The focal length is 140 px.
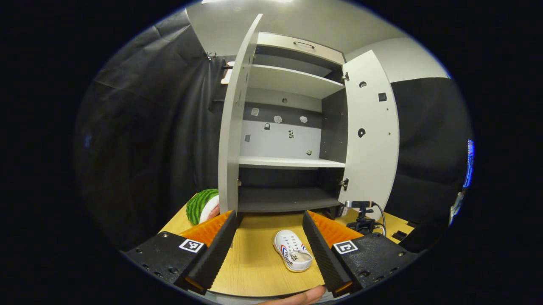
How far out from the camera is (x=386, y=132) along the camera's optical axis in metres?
0.313

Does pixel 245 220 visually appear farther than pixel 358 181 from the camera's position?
Yes

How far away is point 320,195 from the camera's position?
1.941ft

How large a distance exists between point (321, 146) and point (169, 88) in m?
0.950

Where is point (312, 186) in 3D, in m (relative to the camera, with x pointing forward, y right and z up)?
(0.744, 0.245, -0.214)

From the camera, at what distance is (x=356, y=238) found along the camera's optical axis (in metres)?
0.065

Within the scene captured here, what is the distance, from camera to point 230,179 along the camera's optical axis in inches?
9.54

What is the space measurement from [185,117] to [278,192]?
797 mm

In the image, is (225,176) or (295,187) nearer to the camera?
(225,176)

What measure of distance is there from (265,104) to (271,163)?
418 millimetres

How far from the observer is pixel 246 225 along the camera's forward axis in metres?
0.491

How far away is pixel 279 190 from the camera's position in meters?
0.656

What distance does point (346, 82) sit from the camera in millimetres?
499

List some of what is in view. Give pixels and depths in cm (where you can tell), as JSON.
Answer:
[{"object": "bottom shelf", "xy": [288, 199], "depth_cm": 55.4}, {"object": "stand", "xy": [360, 212]}]

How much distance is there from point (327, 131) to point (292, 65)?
19.08 inches

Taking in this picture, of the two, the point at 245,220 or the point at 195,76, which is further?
the point at 195,76

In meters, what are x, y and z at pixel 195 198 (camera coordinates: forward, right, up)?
(0.479, -0.316, -0.211)

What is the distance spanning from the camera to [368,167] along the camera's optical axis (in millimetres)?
388
